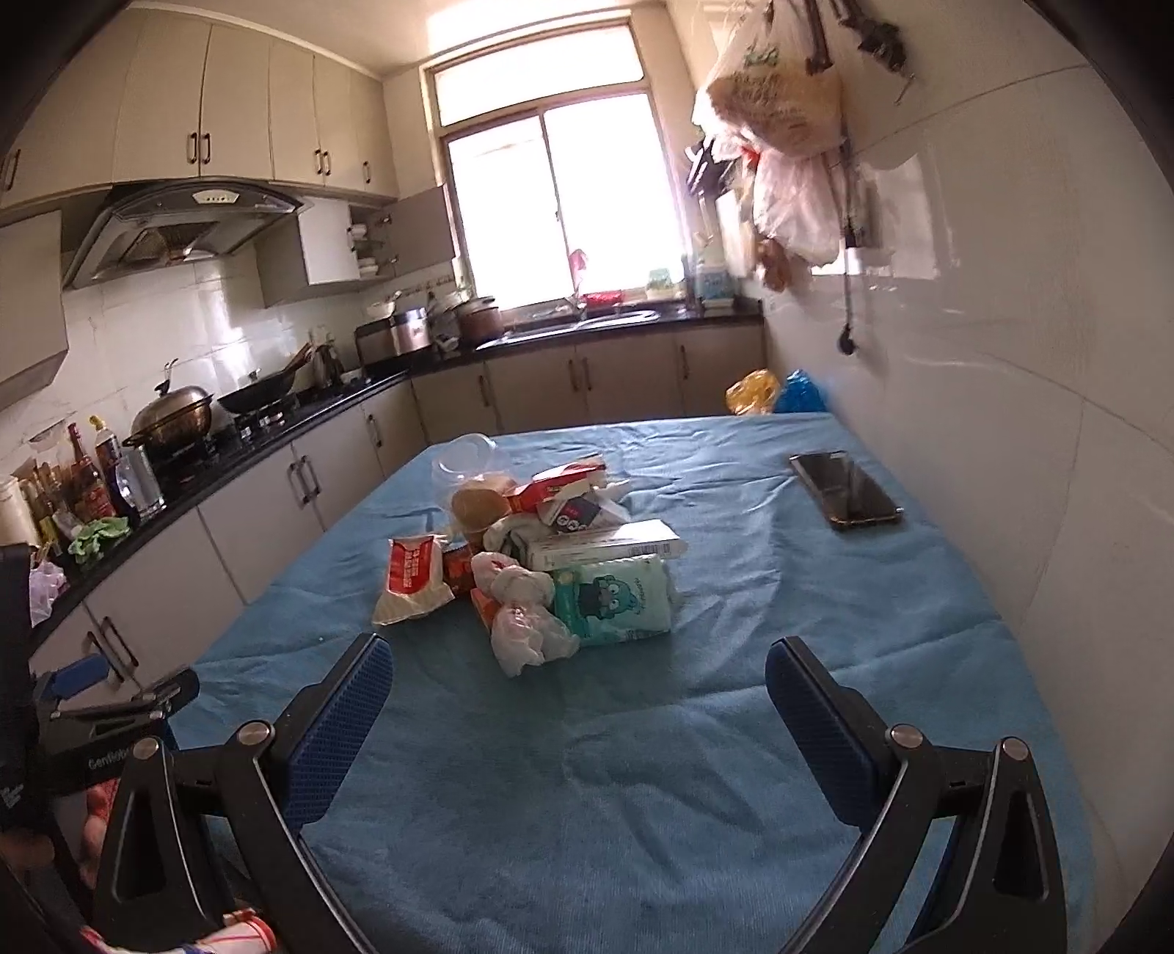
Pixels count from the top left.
the green tissue pack how wide
Use cm. Answer in a sentence. Answer: That'd be about 5.5 cm.
Is the red-and-white wrapper or the green tissue pack the nearer one? Answer in a sentence. Answer: That's the green tissue pack.
How far into the scene is the black phone, counting from the camera? Use cm. Answer in a sentence. Answer: I'd say 41.1 cm.
Distance from the white box at (610, 543) to the black phone at (844, 488)? Use cm. Tell me briefly. Answer: 27.0 cm or so.
Looking at this photo, is the knotted white plastic bag or the blue cloth farther from where the picture was taken? Answer in a sentence. Answer: The knotted white plastic bag is further.
which is nearer, the white box or the brown bun
Answer in a sentence. Answer: The white box is the nearer one.
Need the green tissue pack's length. Use cm. Answer in a sentence. Answer: It comes to about 8.1 cm.
